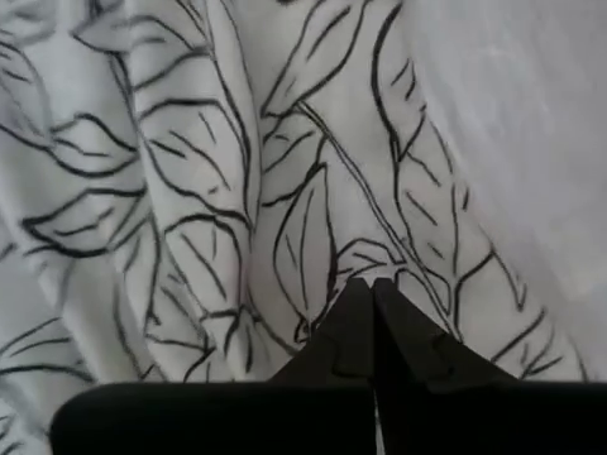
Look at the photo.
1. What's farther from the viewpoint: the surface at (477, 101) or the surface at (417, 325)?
surface at (477, 101)
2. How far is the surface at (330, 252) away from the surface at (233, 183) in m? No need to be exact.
0.04
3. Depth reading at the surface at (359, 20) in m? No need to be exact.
0.13
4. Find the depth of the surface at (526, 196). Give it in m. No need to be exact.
0.13
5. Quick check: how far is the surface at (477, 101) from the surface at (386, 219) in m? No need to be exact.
0.05
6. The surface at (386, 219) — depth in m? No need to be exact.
0.13
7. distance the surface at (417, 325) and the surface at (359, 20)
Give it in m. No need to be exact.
0.10
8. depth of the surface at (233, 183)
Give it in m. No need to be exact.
0.13
